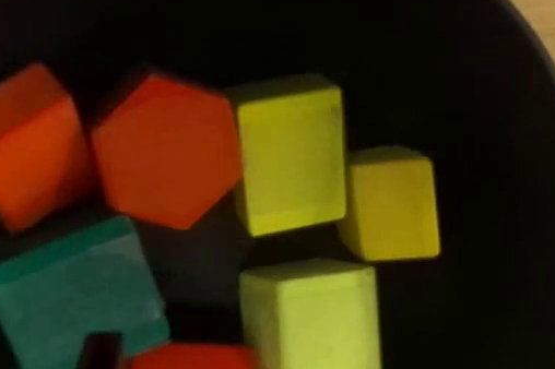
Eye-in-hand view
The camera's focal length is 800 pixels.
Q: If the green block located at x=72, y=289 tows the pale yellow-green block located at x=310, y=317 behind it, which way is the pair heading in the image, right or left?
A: Left.
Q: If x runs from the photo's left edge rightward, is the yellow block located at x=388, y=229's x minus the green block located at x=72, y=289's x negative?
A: No.
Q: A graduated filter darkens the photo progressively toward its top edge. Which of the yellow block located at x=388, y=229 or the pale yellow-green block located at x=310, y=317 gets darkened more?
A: The yellow block.
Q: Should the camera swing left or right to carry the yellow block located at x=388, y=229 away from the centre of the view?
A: Left.
